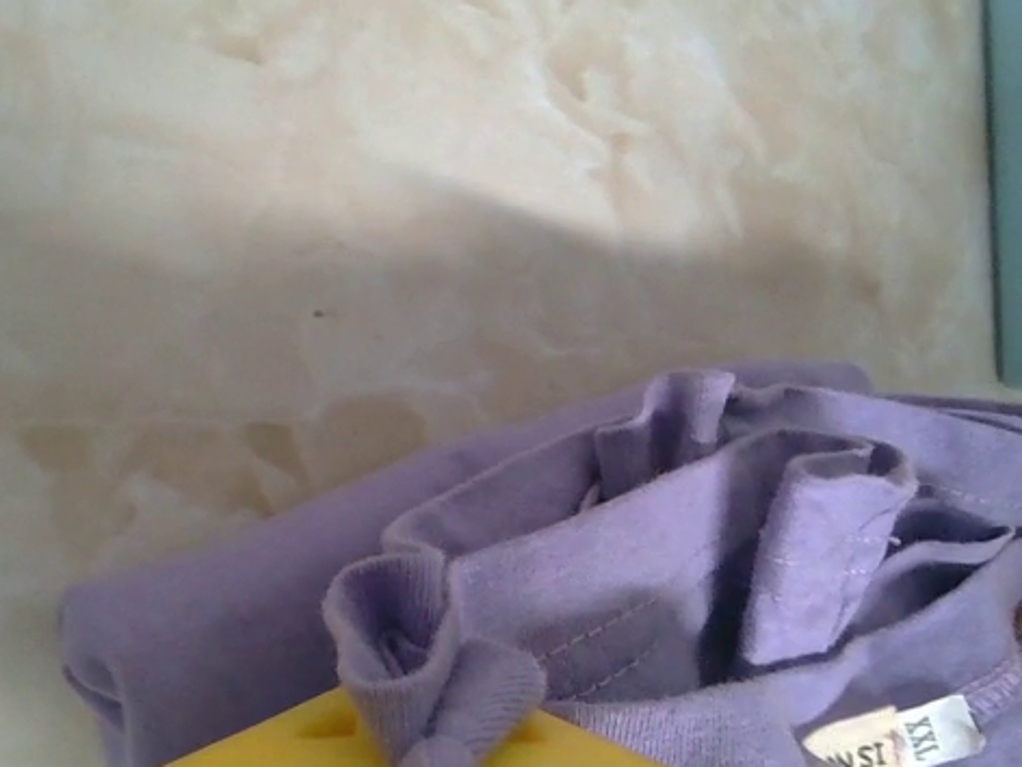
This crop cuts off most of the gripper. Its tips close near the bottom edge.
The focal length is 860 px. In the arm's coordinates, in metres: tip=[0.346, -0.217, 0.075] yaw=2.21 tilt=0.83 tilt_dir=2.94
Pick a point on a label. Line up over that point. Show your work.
Label: at (858, 765)
Going straight down, the gripper lands at: (253, 669)
Offset right in the image: about 0.082 m
Offset up in the image: about -0.017 m
Image right, in the arm's axes = (cos(yaw), sin(yaw)) = (cos(2.21), sin(2.21)) = (-0.597, 0.803)
Image up, in the arm's axes = (-sin(yaw), cos(yaw)) = (-0.803, -0.597)
Move = offset right * image right + offset up * image up = 0.082 * (-0.597, 0.803) + (-0.017) * (-0.803, -0.597) = (-0.035, 0.076) m
New position = tip + move = (0.346, -0.217) + (-0.035, 0.076) = (0.311, -0.141) m
Length of the move = sqrt((-0.035)^2 + 0.076^2) = 0.084 m
Lined up to begin with (within 0.02 m)? 0.084 >= 0.02, so no
